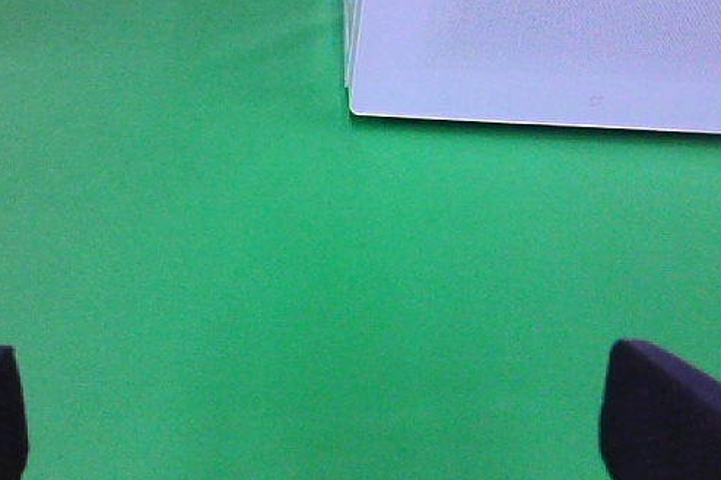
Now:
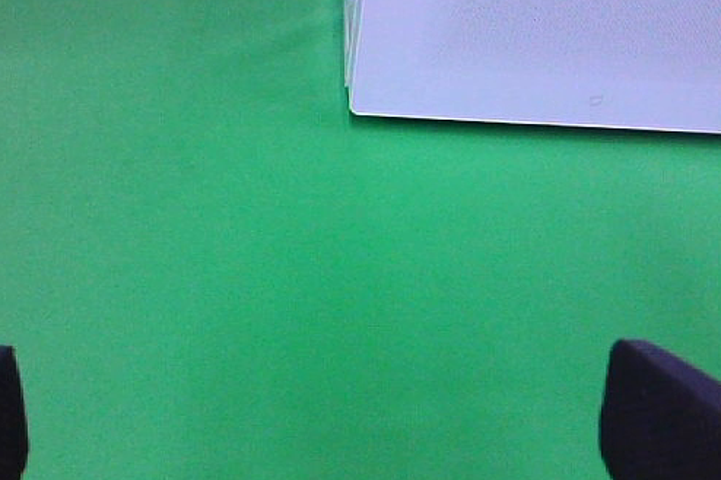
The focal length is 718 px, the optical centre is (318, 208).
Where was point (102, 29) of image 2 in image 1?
[102, 30]
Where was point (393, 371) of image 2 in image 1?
[393, 371]
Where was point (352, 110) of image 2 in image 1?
[352, 110]
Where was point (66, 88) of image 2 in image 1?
[66, 88]
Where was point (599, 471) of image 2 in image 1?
[599, 471]
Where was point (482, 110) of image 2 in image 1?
[481, 110]
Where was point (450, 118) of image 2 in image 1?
[449, 119]
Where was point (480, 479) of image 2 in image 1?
[481, 479]
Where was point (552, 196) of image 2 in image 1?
[551, 196]
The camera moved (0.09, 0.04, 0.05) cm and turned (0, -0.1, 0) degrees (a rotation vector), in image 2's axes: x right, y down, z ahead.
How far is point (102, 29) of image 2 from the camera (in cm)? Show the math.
Match in image 1: (102, 30)
Lens distortion: small
Corrected for the turn = (102, 30) rotated by (0, 0.1, 0) degrees = (103, 30)
Parallax in x = 103 - 102 = 1 px, too small to triangulate
Estimated depth ≈ 60.8 cm
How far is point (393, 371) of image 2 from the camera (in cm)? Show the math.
Match in image 1: (393, 371)
Lens distortion: small
Corrected for the turn = (393, 371) rotated by (0, 0.1, 0) degrees = (394, 371)
Parallax in x = 394 - 393 = 1 px, too small to triangulate
Estimated depth ≈ 40.2 cm
